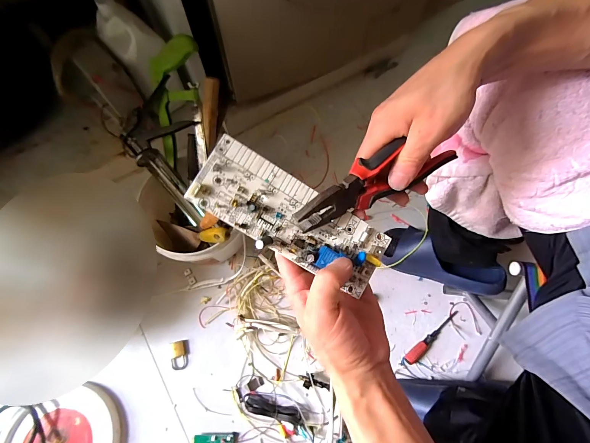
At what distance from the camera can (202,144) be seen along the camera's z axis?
60.6 centimetres

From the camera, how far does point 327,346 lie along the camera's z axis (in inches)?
9.17

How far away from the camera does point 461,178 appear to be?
436 millimetres

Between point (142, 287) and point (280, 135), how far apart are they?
654 millimetres

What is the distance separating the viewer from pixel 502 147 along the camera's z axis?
1.163 ft

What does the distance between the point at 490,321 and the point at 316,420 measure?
41.8 centimetres

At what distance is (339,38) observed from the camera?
2.429 ft

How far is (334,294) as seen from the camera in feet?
0.770

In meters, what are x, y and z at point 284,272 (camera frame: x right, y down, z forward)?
(-0.010, 0.048, 0.279)

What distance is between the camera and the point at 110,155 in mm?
738

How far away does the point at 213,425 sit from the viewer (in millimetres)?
610

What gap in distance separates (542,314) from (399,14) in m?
0.815

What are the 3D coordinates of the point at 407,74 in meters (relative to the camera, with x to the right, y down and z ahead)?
(0.368, -0.484, 0.965)

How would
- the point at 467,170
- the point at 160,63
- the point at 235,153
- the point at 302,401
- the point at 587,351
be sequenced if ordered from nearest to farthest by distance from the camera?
the point at 235,153 → the point at 587,351 → the point at 467,170 → the point at 160,63 → the point at 302,401

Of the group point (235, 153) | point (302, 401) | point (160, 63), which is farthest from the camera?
point (302, 401)

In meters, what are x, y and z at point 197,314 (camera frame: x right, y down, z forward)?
(-0.229, 0.218, 0.687)

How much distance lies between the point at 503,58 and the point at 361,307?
251 millimetres

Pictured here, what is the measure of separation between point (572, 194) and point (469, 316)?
1.465ft

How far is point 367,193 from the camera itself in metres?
0.280

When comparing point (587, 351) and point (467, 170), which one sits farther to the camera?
point (467, 170)

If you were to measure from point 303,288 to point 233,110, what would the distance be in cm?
65.8

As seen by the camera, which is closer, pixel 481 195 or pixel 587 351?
pixel 587 351

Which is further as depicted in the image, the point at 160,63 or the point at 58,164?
the point at 58,164
